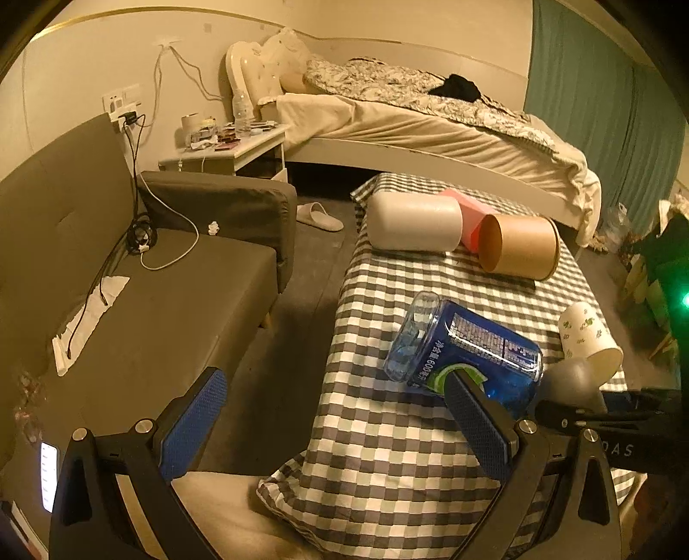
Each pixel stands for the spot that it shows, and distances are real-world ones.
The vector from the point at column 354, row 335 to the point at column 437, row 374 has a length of 9 centimetres.
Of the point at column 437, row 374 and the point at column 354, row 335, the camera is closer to the point at column 437, row 374.
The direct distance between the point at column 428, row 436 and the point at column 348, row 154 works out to 125 centimetres.
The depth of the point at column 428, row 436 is 17 centimetres.
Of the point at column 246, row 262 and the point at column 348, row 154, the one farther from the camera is the point at column 348, row 154.
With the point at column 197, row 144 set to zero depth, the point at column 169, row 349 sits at -34 centimetres.
